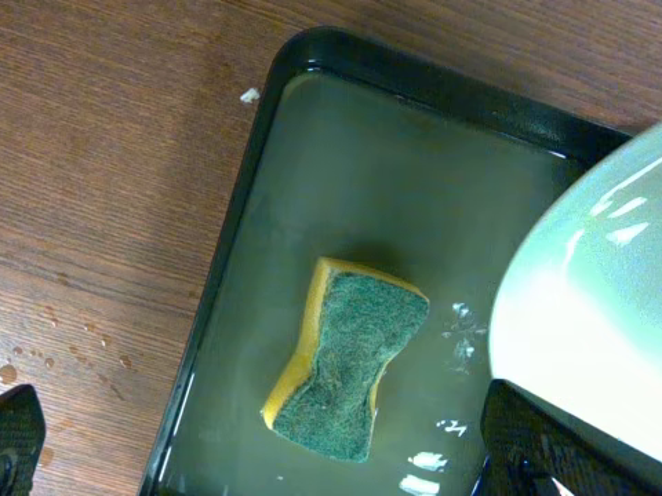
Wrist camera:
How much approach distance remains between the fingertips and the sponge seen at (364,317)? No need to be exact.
Around 11 cm forward.

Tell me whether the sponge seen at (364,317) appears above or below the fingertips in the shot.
In the shot, the sponge seen at (364,317) is above the fingertips.

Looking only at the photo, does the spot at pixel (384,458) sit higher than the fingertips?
No.

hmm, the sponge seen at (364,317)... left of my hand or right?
right

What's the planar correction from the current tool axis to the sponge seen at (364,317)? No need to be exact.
Go 5 cm right and 5 cm down.

